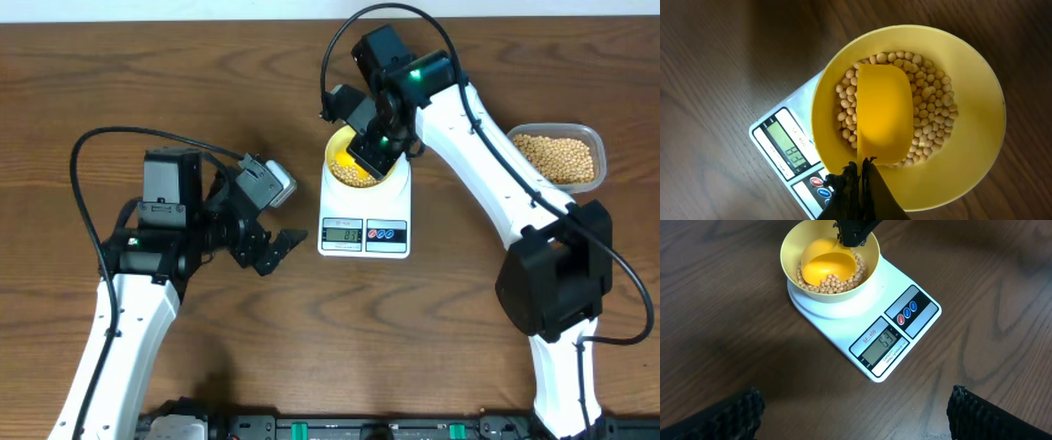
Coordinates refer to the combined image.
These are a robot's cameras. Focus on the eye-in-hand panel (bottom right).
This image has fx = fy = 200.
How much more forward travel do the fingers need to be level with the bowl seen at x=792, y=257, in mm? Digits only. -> 206
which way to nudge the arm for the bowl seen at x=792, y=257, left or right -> left
